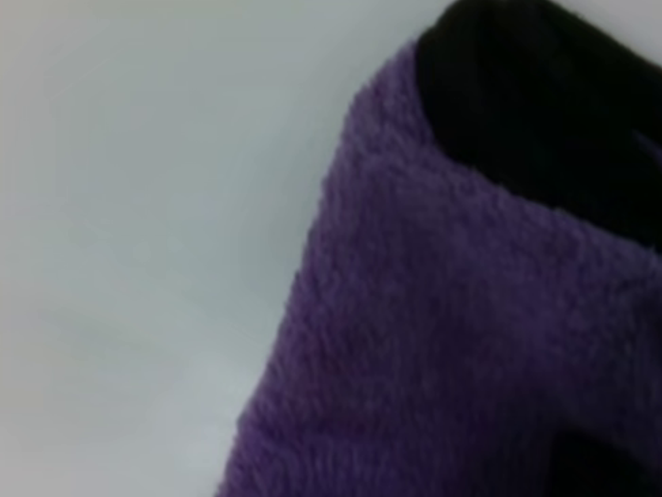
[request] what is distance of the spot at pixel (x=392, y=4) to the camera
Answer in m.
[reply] 0.125
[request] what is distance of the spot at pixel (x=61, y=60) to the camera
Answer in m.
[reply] 0.126
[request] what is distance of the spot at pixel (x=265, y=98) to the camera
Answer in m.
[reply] 0.126
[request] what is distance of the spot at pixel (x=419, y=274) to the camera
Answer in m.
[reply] 0.118
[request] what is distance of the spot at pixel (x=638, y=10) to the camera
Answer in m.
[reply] 0.124
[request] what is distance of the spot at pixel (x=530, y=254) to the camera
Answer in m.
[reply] 0.116
